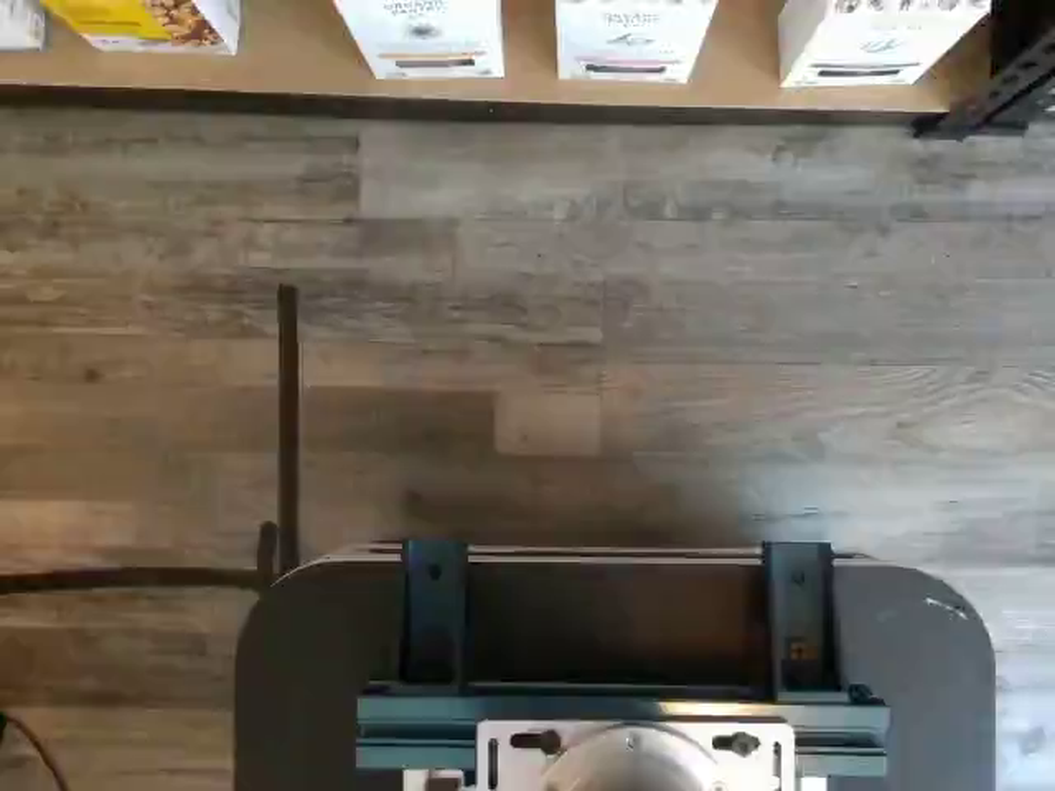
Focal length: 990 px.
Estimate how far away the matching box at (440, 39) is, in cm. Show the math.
Real size ≈ 12.0 cm
Endpoints: (356, 39), (501, 39)
Size in pixels = 501 - 356 = 145 px
Depth = focal length · real size / size in pixels = 990 · 12.0 / 145 = 81.9 cm
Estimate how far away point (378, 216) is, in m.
1.000
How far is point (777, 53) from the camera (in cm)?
91.7
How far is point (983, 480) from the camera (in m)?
0.985
